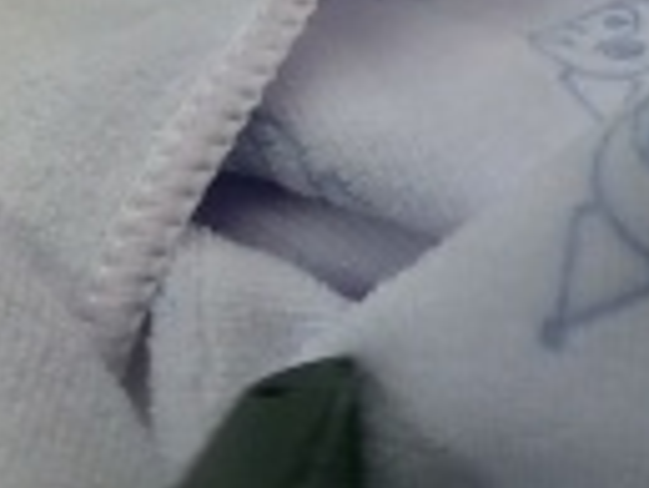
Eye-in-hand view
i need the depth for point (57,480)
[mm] 108 millimetres
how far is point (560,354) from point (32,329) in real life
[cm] 5.9 centimetres
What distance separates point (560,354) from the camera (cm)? 9.4 centimetres
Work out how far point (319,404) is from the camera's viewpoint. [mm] 95 millimetres
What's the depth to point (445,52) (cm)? 15.9 centimetres
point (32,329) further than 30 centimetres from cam no
